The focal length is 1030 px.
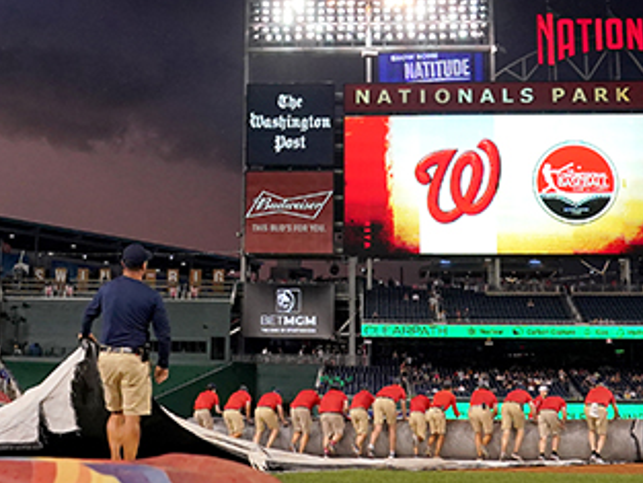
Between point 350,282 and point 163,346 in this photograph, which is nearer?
point 163,346

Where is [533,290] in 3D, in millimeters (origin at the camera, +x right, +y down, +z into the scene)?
(8572, 1957, 45103)

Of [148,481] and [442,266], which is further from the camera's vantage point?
[442,266]

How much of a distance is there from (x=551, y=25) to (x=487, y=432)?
27496 mm

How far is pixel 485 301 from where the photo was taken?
43929mm

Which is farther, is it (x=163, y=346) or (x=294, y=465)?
(x=294, y=465)

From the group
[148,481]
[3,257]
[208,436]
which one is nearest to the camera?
[148,481]

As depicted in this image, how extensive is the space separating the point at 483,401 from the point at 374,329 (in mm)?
21128

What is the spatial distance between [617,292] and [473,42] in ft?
38.8

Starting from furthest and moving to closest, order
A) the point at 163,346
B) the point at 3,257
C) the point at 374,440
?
the point at 3,257 → the point at 374,440 → the point at 163,346

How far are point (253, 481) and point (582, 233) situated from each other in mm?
39585

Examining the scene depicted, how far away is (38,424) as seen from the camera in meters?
8.72

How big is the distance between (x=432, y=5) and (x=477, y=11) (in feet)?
6.23

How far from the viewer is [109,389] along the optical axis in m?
8.10

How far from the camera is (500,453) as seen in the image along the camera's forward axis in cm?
2061

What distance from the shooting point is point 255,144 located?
41.0 meters

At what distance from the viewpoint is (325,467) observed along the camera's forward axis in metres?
15.9

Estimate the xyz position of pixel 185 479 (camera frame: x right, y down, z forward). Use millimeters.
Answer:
(-263, 457, 2006)

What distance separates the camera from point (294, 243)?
40584 millimetres

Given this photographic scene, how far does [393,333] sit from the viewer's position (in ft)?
135

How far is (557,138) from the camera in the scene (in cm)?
4067

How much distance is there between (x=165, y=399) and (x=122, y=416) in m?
33.2

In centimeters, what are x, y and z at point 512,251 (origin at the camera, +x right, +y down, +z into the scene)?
(692, 31, 4008)
